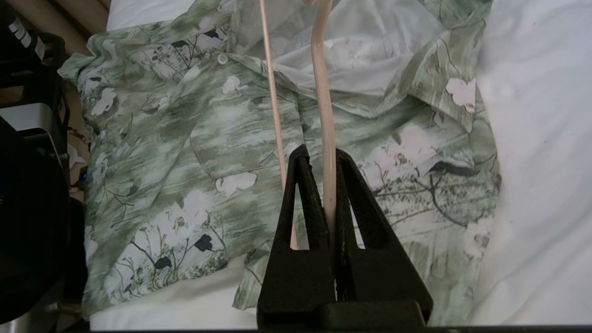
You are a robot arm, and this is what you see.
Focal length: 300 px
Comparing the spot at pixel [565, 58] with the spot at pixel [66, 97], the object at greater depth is the spot at pixel [66, 97].
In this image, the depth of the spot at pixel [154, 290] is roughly 10.5 in.
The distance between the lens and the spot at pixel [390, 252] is 3.3 in.
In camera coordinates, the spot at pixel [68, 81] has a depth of 20.0 in.
